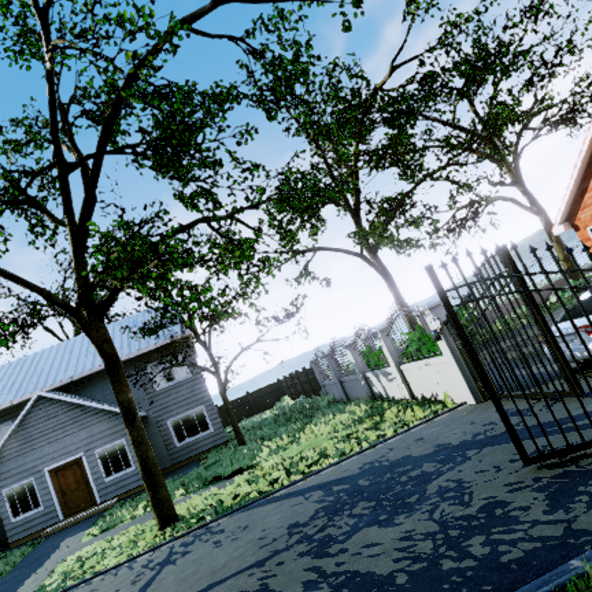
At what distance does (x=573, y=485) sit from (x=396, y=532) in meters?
2.04

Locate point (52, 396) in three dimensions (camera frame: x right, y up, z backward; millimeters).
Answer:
(-10550, -4384, -17600)

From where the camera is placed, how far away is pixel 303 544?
6252 mm

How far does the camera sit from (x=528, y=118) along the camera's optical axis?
23415mm

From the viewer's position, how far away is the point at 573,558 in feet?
12.9

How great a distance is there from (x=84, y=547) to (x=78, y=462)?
6828mm

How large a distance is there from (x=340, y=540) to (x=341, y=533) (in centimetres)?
21

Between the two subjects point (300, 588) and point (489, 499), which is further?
point (489, 499)

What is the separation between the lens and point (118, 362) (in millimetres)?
10996

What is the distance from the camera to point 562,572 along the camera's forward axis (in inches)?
150

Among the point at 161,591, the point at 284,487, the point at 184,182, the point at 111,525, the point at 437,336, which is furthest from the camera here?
the point at 111,525

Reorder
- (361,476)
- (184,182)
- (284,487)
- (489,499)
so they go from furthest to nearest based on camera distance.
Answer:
1. (184,182)
2. (284,487)
3. (361,476)
4. (489,499)

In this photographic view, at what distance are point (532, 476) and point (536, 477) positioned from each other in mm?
83

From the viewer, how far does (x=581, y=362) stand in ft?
33.8

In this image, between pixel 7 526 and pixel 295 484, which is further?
pixel 7 526

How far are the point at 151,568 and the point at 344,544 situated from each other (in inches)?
175

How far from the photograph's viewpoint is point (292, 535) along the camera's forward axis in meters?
6.79

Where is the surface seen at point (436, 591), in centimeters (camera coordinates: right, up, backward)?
(128, -276, -409)

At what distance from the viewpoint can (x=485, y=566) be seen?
4.22 m

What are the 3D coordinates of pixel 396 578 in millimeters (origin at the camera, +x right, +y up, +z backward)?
(1014, -2941, -4515)

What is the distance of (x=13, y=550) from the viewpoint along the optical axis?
15.0 m

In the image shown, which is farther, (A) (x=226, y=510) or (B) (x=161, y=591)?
(A) (x=226, y=510)

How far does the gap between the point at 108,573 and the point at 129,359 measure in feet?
45.7
